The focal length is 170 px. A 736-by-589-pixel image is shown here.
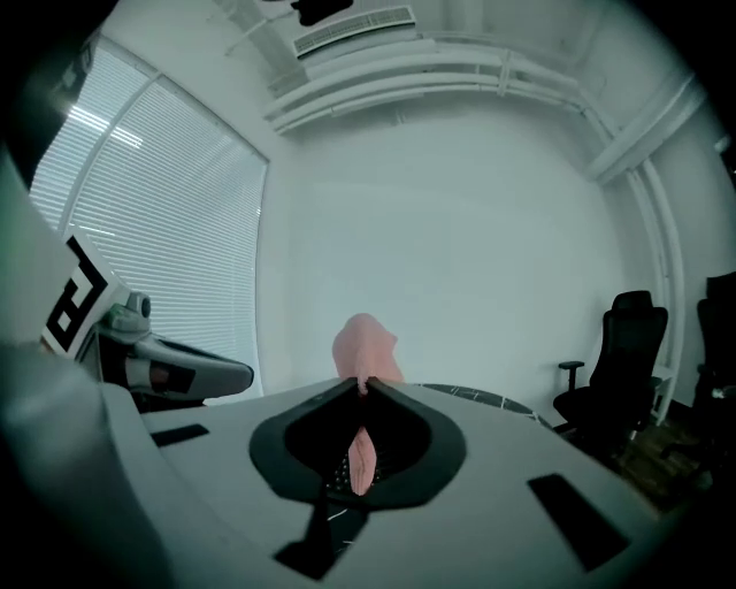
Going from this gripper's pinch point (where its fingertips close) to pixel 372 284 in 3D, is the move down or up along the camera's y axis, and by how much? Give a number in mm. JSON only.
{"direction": "up", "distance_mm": 112}

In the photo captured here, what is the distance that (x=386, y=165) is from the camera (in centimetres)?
117.6

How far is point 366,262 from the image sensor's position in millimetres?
1177

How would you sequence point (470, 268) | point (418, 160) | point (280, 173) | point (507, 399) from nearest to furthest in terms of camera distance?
point (507, 399), point (470, 268), point (418, 160), point (280, 173)

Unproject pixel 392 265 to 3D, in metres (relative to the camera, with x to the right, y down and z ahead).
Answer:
(0.171, -0.187, 1.124)

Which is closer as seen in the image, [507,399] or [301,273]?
[507,399]

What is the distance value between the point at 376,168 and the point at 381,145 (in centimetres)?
26.7

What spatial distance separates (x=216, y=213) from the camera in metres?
0.812

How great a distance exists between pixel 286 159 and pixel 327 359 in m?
1.849

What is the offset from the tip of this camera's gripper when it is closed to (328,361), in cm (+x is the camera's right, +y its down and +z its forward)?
(-27.5, 44.8, 110.1)

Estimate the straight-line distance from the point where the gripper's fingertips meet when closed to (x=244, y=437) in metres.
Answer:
0.074

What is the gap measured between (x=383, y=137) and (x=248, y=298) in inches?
66.43

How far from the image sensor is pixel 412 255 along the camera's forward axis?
3.577 ft

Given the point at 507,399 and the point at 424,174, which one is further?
the point at 424,174

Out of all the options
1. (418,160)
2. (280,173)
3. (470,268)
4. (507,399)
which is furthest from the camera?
(280,173)

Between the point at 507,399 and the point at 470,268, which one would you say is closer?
the point at 507,399

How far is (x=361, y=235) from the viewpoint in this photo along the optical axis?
119.8 cm

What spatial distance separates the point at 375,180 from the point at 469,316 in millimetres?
1184

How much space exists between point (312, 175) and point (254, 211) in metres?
0.638

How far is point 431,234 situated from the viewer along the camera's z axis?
1059 millimetres

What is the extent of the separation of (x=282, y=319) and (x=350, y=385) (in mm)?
1349

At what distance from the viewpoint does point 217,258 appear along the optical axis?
83.7 cm

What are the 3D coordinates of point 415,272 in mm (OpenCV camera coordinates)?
(313, -137, 1078)

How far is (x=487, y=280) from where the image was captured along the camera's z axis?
94.7 centimetres

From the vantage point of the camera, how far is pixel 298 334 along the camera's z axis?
129.5 centimetres

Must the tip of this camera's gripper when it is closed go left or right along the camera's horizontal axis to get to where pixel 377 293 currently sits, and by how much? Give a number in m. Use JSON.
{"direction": "right", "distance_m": 0.080}

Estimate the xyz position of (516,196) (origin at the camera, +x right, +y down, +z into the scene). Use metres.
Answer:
(1.048, -0.681, 0.890)
